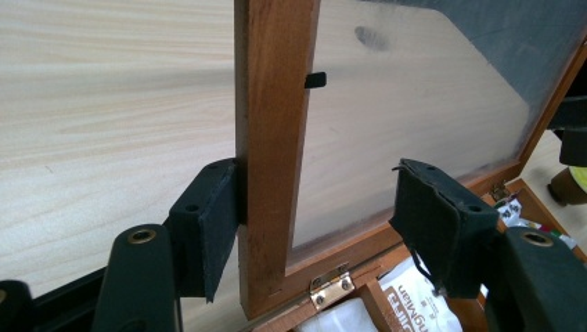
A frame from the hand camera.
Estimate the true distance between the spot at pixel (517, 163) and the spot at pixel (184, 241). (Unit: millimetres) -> 270
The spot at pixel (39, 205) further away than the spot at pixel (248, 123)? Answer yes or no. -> Yes.
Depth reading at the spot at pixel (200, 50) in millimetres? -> 269
